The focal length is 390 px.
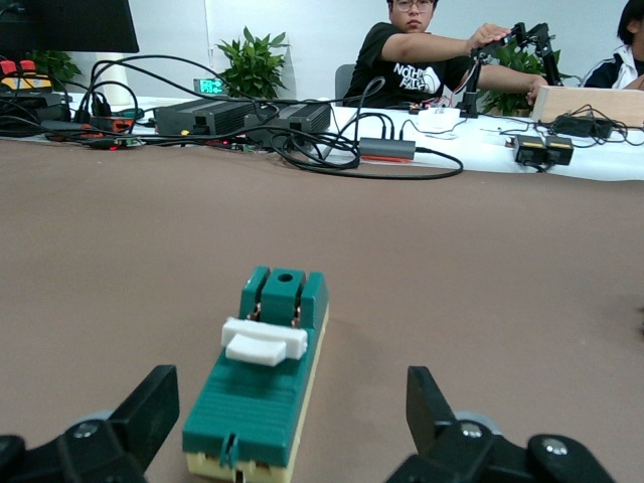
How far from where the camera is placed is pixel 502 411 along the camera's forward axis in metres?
0.199

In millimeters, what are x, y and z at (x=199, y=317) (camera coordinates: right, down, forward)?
(-84, 48, 261)

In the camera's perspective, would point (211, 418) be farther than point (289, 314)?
No

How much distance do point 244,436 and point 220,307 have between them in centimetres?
13.2

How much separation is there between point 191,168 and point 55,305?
1.096 ft

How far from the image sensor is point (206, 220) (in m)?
0.403

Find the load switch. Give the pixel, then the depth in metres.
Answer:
[265, 393], 0.169 metres

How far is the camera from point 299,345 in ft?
0.573

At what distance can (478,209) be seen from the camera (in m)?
0.453

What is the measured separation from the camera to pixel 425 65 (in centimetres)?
160.4

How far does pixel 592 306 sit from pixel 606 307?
0.011 metres

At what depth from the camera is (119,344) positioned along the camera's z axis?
23.6cm

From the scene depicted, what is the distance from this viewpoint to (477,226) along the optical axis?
0.408m

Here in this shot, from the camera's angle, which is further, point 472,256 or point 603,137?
point 603,137

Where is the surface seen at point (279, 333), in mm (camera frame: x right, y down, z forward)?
(-21, 40, 176)

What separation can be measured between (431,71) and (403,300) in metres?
1.603

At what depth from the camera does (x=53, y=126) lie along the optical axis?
2.319 ft

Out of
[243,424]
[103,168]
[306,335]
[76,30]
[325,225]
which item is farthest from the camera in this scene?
[76,30]
